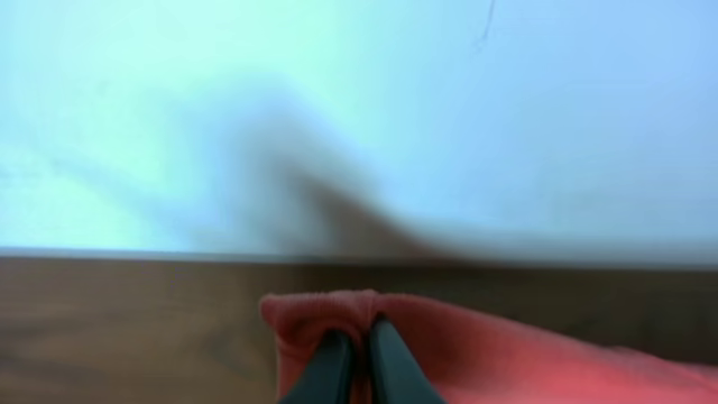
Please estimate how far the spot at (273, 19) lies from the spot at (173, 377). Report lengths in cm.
33.9
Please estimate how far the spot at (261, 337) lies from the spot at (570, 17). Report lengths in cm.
40.0
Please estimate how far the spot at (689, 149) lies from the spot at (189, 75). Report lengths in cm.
45.7
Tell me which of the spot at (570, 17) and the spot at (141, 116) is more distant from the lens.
spot at (141, 116)
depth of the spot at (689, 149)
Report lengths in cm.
34.8
